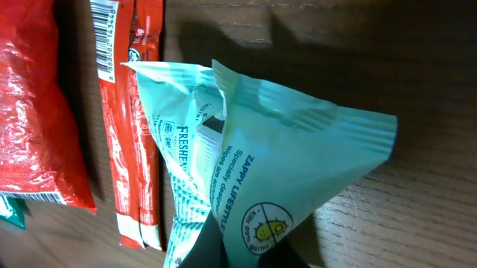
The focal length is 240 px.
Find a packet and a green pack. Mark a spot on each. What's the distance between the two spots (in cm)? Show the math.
Packet: pixel (297, 144), depth ~ 6.7 cm
Green pack: pixel (12, 215), depth ~ 22.1 cm
Difference in the image plane ~ 23.5 cm
Depth difference = 22.1 - 6.7 = 15.4 cm
Total distance = sqrt(difference in the image plane**2 + depth difference**2) = sqrt(23.5**2 + 15.4**2) = 28.1 cm
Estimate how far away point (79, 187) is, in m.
0.148
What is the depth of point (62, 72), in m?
0.132
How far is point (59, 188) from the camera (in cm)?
13.7
